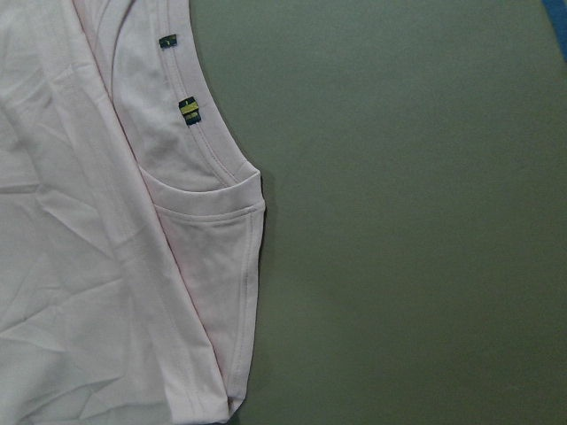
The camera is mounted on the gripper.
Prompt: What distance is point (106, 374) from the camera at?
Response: ~30.3 cm.

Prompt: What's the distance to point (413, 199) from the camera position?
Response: ~24.4 cm.

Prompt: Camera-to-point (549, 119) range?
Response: ~22.3 cm.

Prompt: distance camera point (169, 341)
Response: ~28.7 cm.

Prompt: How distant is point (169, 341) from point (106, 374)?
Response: ~6.1 cm.

